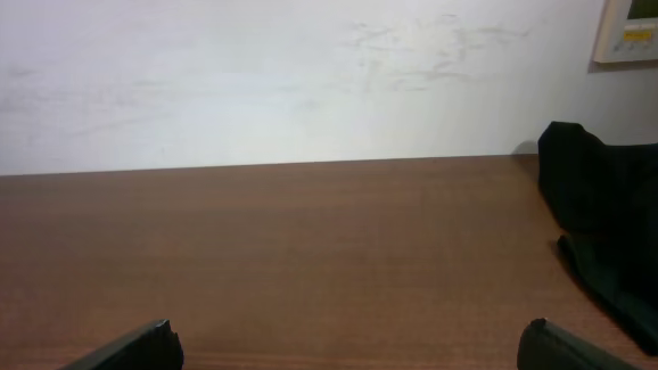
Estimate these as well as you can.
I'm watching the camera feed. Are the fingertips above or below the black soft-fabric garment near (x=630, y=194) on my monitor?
below
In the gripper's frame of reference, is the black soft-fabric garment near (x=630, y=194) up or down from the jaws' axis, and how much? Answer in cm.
down 7.1 cm
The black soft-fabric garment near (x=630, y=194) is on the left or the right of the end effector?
right
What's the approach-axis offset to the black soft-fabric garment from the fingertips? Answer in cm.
about 26.5 cm
